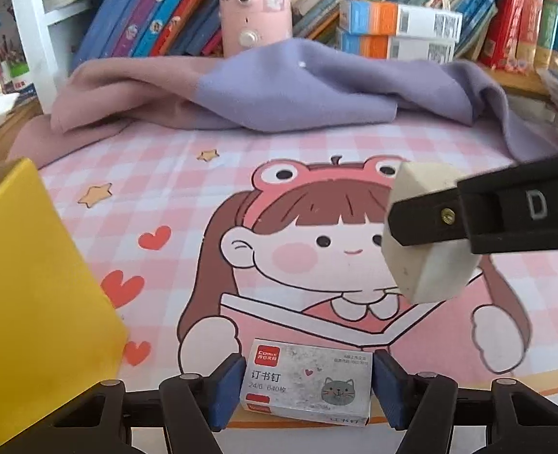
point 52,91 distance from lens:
41.1 cm
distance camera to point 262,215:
25.5 cm
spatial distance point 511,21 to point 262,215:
44.9 cm
